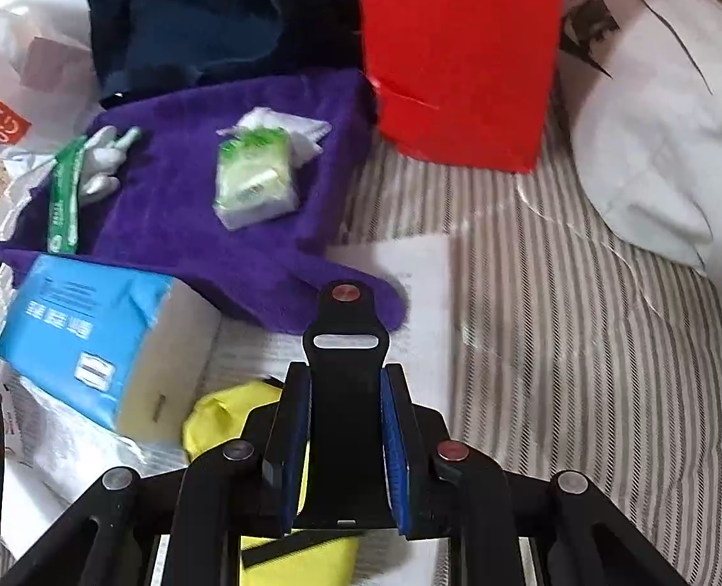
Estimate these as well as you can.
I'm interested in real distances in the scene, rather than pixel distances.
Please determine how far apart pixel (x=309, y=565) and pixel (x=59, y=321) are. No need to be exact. 187 mm
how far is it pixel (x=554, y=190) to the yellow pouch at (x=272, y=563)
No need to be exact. 274 mm
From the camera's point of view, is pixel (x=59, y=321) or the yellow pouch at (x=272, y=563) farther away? pixel (x=59, y=321)
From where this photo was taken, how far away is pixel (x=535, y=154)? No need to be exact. 238 mm
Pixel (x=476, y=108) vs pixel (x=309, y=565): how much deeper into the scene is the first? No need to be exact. 77 mm
